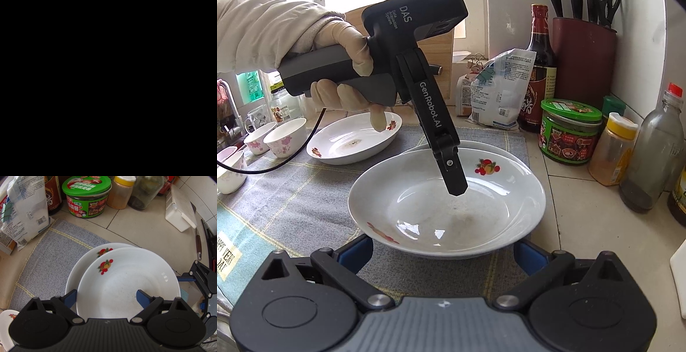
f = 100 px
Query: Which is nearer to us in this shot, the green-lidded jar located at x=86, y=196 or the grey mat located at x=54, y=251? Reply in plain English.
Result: The green-lidded jar sits closer.
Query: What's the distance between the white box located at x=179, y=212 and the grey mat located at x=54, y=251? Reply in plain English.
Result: I'd say 352 mm.
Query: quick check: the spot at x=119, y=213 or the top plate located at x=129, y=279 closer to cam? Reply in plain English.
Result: The top plate located at x=129, y=279, it seems.
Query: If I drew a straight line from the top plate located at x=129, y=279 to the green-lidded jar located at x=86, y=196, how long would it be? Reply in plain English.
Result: I'd say 171 mm.
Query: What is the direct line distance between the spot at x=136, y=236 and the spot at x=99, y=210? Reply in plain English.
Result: Just about 108 mm.
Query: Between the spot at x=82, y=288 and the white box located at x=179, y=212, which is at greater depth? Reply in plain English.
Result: The white box located at x=179, y=212 is the more distant one.
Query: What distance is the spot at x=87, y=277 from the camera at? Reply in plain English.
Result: Close to 144 mm.
